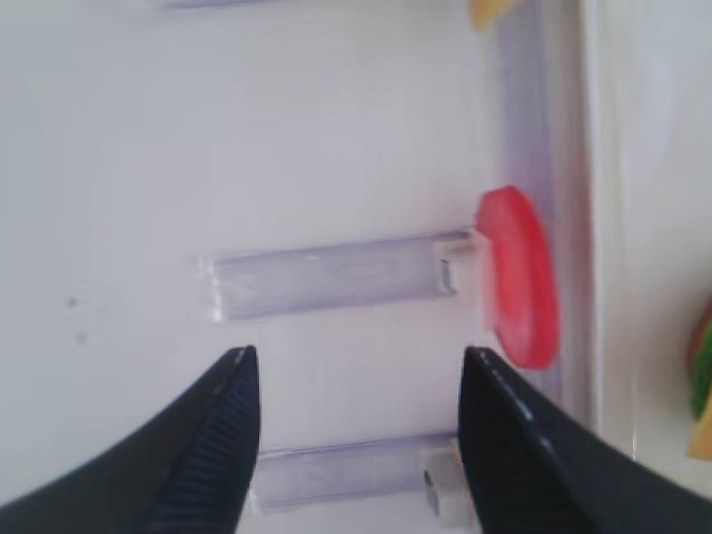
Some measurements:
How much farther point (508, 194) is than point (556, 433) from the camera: 0.139 m.
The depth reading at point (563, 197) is 0.283 m.
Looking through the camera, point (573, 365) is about 0.304 m away.
